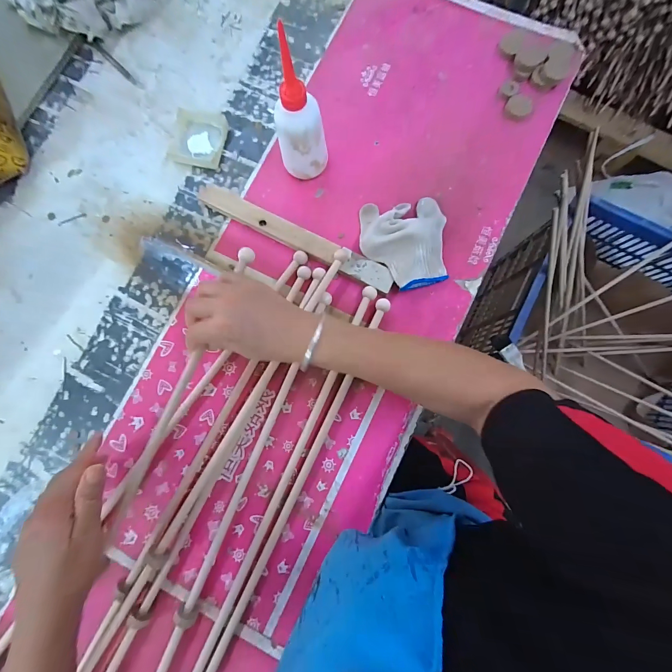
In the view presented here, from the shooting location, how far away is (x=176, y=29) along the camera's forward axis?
489 mm

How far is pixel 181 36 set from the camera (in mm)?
488

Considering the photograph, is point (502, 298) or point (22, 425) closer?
point (22, 425)

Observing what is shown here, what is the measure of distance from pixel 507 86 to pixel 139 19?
0.555m

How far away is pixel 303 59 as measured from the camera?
480 millimetres

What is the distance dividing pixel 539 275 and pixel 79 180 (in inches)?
33.23

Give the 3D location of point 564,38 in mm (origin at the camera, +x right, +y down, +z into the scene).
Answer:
(328, -426, 456)

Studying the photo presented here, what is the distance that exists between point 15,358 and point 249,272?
0.341 metres

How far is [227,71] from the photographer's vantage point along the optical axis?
48.2 centimetres

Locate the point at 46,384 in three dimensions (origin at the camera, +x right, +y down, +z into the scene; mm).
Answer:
(-383, 64, 421)

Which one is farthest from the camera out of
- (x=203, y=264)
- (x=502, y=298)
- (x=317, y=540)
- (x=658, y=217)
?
(x=658, y=217)

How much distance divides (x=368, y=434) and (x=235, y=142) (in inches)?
17.95

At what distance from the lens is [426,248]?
0.413 metres

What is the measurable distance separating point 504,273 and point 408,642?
0.968m

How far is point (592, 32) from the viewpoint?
0.903 meters

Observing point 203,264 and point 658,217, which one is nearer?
point 203,264

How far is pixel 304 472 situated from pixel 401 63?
1.961 feet

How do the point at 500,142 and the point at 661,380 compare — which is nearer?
the point at 500,142

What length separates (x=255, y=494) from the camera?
0.397 m

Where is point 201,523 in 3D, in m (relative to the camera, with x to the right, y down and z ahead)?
(-0.166, 0.232, 0.394)

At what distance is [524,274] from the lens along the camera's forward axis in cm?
79.7

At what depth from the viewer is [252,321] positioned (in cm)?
31.5

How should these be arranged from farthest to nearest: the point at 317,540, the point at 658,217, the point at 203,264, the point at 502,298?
the point at 658,217 → the point at 502,298 → the point at 203,264 → the point at 317,540
